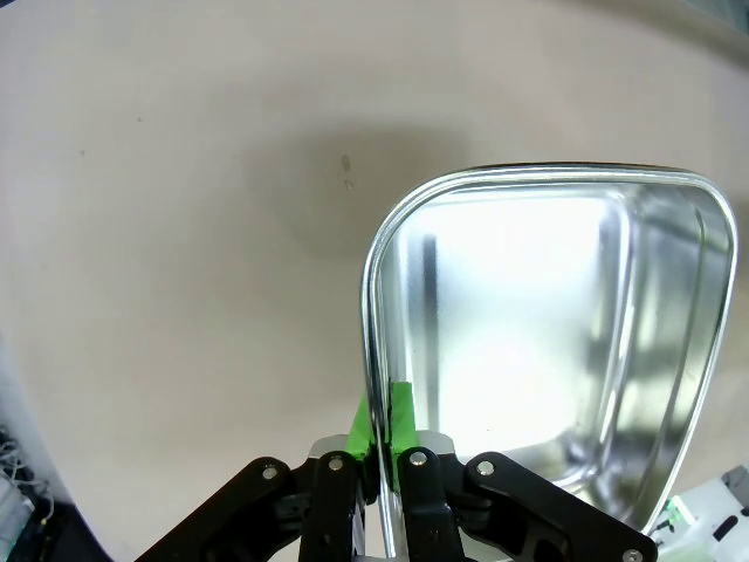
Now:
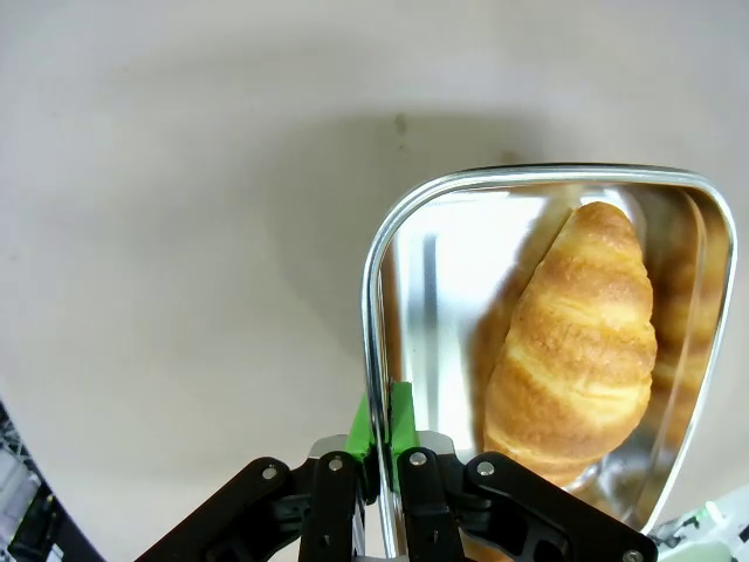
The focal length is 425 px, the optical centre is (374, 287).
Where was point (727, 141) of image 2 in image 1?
[631, 158]
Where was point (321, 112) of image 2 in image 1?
[286, 157]
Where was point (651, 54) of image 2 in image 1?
[550, 93]
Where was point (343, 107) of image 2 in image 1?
[302, 153]
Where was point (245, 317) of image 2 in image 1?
[230, 313]
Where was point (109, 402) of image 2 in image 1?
[118, 387]
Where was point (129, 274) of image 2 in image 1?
[141, 279]
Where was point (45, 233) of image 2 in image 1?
[74, 246]
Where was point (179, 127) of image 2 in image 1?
[183, 167]
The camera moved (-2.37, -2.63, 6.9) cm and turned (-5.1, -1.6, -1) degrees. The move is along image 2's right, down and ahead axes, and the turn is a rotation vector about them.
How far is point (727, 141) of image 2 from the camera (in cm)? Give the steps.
In image 1: (631, 158)
Lens distortion: too large to triangulate
Depth by eye: about 20.5 cm
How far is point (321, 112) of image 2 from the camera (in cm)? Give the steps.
In image 1: (286, 157)
Lens distortion: too large to triangulate
Depth by eye: about 18.9 cm
